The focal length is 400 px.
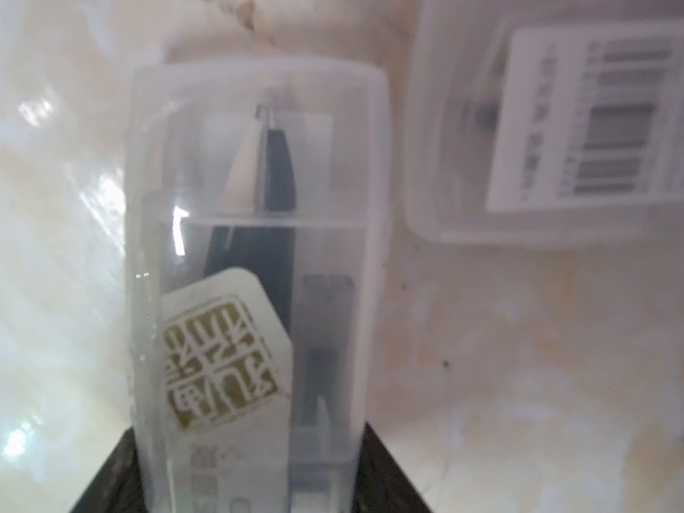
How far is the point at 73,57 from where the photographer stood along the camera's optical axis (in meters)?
0.058

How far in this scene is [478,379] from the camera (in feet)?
0.329

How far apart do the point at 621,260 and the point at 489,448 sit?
0.160 ft

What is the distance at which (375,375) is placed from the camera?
0.094 m

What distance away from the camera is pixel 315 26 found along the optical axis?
6.5 centimetres

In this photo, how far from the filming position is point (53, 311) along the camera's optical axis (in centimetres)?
7.2

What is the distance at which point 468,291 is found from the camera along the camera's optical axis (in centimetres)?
9.1

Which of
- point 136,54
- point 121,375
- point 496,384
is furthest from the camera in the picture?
point 496,384

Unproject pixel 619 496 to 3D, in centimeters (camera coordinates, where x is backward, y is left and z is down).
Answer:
(-12.2, -6.6, 5.5)

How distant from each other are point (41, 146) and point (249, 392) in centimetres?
5.7

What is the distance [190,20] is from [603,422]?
12.2 cm

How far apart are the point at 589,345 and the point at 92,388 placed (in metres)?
0.110

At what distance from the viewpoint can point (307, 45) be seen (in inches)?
2.60

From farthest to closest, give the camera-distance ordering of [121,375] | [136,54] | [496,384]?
[496,384] → [121,375] → [136,54]

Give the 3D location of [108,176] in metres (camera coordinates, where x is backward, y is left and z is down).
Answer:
(-0.066, 0.044, -0.014)

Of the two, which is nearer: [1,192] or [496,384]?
[1,192]

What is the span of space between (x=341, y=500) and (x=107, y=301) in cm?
5.9

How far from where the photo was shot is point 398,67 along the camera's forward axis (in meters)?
0.071

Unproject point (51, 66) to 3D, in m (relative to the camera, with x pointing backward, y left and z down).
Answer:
(-0.057, 0.050, -0.031)

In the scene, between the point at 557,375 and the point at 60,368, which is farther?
the point at 557,375

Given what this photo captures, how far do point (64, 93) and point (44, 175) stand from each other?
0.050 feet

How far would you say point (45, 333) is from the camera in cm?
7.4

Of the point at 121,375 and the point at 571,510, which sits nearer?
the point at 121,375
